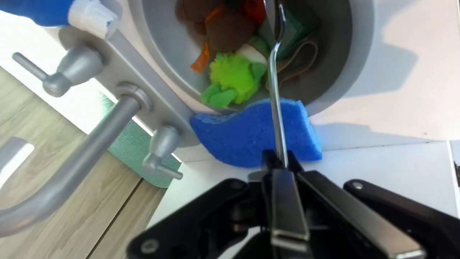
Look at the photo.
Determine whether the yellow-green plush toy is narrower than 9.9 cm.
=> yes
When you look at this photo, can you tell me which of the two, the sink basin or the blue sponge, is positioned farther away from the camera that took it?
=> the blue sponge
